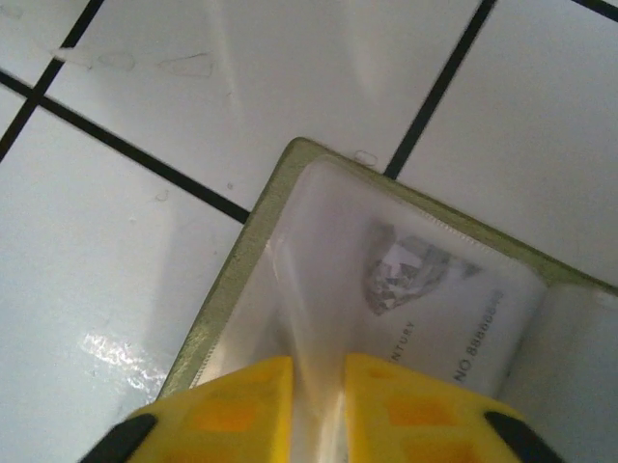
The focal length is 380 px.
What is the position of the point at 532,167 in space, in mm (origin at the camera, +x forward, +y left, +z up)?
(102, -60, 18)

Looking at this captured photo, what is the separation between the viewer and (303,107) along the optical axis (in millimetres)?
106

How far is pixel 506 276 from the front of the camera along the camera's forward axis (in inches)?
3.79

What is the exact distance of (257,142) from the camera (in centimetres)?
10.5

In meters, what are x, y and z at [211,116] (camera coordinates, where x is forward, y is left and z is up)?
(0.106, 0.027, 0.033)

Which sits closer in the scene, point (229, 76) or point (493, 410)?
point (493, 410)

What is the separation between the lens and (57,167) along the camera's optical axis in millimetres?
106

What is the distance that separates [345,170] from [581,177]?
0.208ft

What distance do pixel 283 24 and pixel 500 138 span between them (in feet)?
0.225

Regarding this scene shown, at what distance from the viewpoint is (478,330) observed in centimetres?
9.0

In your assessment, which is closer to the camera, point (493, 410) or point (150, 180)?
point (493, 410)

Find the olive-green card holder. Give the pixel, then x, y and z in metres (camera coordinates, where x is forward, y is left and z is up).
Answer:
(233, 280), at (0.102, 0.020, -0.012)

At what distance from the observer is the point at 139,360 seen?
0.330ft

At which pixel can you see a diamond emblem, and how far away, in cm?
[398, 271], 9.5 cm

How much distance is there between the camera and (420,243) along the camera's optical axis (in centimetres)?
9.9

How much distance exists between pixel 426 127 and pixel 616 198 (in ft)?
0.176

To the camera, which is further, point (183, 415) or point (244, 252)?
point (244, 252)

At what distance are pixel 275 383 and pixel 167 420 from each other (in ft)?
0.068

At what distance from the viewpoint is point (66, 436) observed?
0.326 feet
